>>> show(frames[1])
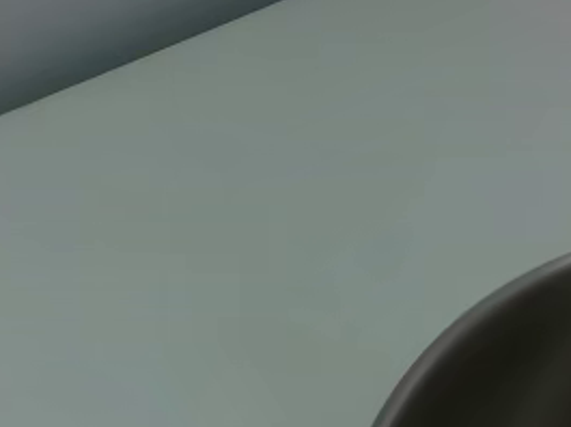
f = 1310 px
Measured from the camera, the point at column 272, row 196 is 37.8 cm away.
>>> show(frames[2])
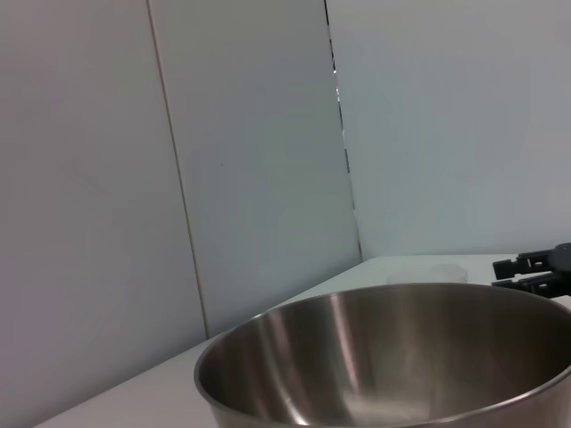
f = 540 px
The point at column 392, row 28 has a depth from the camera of 85.3 cm.
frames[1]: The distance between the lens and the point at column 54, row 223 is 36.1 cm.
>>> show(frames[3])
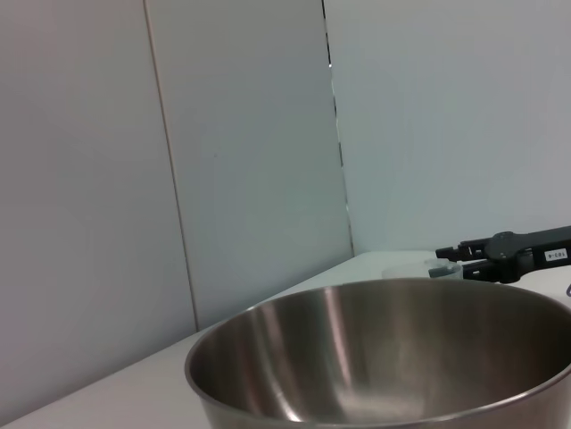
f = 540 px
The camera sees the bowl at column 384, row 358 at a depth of 39.5 cm.
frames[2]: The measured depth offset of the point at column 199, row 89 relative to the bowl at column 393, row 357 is 27.6 cm.
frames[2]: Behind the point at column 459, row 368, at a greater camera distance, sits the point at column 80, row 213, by 16.9 cm.
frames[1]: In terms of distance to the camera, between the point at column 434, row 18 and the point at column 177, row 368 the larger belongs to the point at column 434, row 18.
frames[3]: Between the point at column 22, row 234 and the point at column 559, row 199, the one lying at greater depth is the point at column 559, row 199.
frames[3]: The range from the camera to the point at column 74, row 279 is 53.6 cm.
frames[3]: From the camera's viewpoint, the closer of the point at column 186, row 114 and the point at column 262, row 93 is the point at column 186, row 114.
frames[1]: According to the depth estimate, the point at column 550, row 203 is 39.1 cm from the camera.
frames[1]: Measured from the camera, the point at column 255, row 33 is 43.4 cm away.
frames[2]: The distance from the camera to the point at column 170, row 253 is 63.1 cm.
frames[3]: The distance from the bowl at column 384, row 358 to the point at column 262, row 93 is 47.7 cm.
